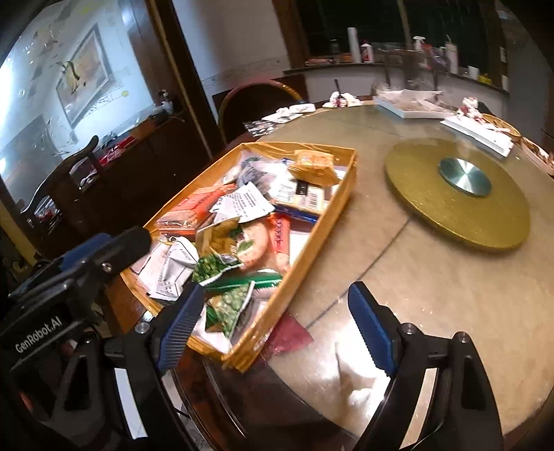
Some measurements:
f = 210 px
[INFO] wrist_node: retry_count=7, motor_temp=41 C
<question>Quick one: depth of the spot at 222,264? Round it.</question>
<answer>Around 16 cm</answer>
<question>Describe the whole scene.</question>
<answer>A box full of assorted packets sits at the edge of a shiny table, with a round gold-toned mat further along it. Dark gripper parts fill the lower part of the view. Behind the table are a dark wooden chair and a counter with bottles and other items on it.</answer>
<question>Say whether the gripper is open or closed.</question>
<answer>The gripper is open.</answer>
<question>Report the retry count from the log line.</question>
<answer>7 retries</answer>
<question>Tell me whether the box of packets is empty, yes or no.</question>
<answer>No, it isn't empty.</answer>
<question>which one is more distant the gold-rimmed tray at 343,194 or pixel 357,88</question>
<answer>Pixel 357,88</answer>
